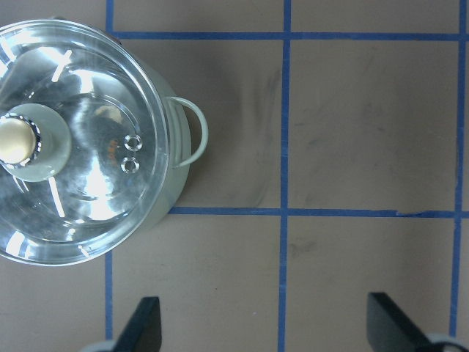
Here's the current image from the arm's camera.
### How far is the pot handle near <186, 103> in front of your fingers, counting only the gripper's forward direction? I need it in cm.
About 19.8 cm along the axis.

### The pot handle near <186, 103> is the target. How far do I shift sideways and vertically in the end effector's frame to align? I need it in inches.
It's 2.5 in left and 4.5 in up.

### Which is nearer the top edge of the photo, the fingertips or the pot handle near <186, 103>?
The pot handle near <186, 103> is closer to the top edge than the fingertips.

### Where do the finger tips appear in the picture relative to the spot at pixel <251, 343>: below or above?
In the picture, the finger tips are above the spot at pixel <251, 343>.

